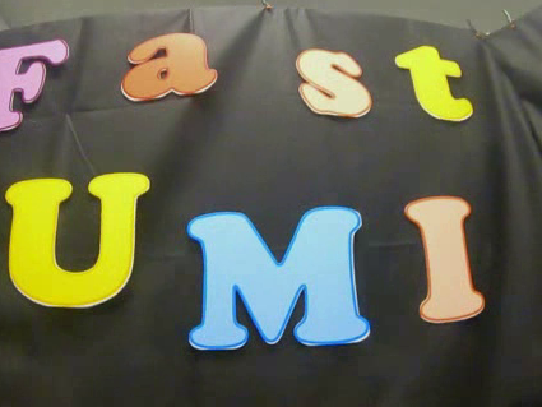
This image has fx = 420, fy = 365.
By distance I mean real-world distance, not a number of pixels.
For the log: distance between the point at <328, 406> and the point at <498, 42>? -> 49.6 inches
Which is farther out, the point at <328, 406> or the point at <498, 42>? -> the point at <498, 42>
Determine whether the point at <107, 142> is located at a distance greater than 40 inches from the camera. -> no
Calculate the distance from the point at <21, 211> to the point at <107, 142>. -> 10.3 inches
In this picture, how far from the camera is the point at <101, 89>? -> 37.0 inches
